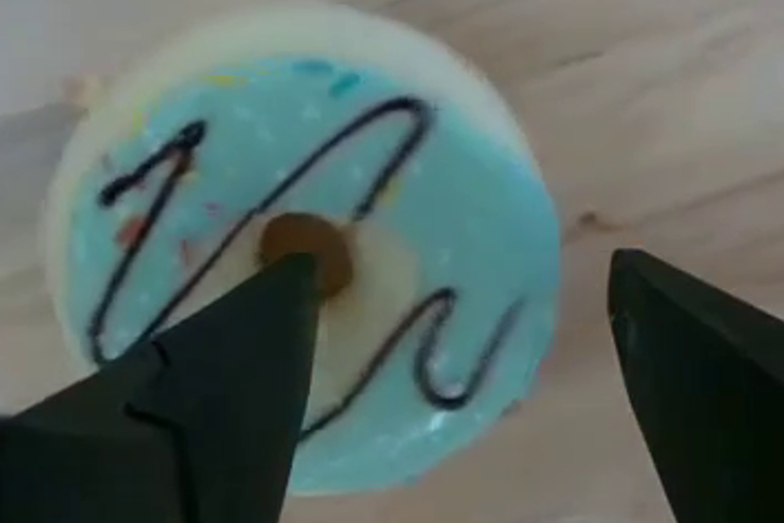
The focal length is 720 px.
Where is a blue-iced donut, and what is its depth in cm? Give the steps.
Location: (302, 111)
Endpoints: (103, 103), (533, 372)
Apparent span = sqrt((533 - 103)^2 + (372 - 103)^2) = 507 px
Real span ≈ 8.0 cm
Depth = focal length * real span / apparent span = 720 * 8.0 / 507 = 11.4 cm
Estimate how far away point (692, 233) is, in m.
0.140
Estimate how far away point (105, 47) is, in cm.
13.0
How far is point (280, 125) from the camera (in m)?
0.105
